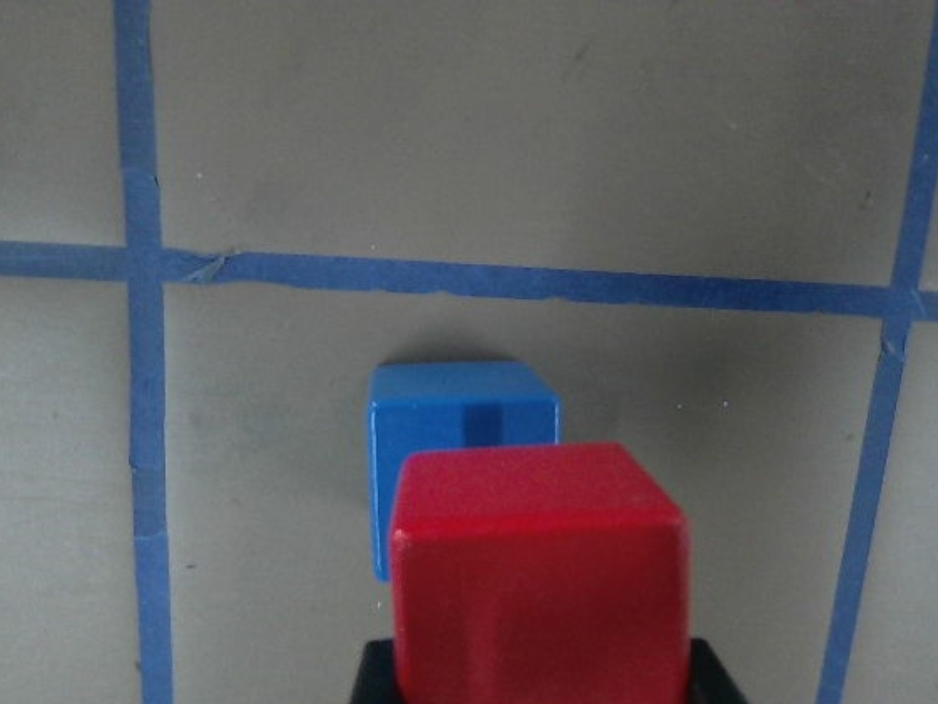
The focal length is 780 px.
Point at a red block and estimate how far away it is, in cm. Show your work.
Location: (539, 556)
Edge pixels: (396, 623), (686, 609)
Apparent size = √((686 - 396)² + (623 - 609)²) = 290 px
True size ≈ 4.8 cm
Distance = focal length · true size / apparent size = 780 · 4.8 / 290 = 12.9 cm
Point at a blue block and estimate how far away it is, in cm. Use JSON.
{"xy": [428, 405], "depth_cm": 19.5}
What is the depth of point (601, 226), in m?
0.237
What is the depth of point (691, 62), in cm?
22.9
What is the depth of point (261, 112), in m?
0.220
